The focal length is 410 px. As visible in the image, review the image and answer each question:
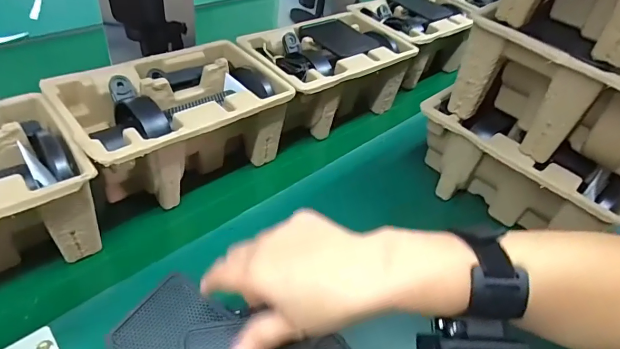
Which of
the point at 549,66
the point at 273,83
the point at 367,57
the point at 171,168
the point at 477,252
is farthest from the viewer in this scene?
the point at 367,57

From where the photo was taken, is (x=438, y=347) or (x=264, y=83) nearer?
(x=438, y=347)

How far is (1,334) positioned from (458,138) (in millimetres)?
463

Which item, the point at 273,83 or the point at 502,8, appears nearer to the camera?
the point at 502,8

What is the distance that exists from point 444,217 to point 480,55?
0.748 feet

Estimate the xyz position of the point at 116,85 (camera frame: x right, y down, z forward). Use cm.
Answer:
(-20.8, -9.6, 44.1)

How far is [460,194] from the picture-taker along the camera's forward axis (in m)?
0.53

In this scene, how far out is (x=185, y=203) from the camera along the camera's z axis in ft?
1.56

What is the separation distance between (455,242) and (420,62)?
1.669 feet

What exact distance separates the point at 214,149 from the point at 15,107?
19.5cm

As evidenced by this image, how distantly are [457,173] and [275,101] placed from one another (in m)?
0.23

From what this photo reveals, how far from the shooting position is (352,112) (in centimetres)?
66.2

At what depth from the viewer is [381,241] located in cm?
26.2

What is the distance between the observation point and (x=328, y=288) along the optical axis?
255 millimetres

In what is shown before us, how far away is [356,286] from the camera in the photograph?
25.3cm

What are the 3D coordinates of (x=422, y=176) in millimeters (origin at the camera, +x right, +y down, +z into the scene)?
(155, 3, 561)

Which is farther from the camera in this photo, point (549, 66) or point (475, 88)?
point (475, 88)

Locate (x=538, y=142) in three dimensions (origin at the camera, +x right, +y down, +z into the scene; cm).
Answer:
(22.6, -3.2, 40.2)

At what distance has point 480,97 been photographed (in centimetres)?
43.6

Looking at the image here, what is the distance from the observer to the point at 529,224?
48.5 cm

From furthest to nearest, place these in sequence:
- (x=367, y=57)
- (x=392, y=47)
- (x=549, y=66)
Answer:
(x=392, y=47)
(x=367, y=57)
(x=549, y=66)

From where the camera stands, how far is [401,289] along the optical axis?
0.24 m

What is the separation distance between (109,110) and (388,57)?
1.189ft
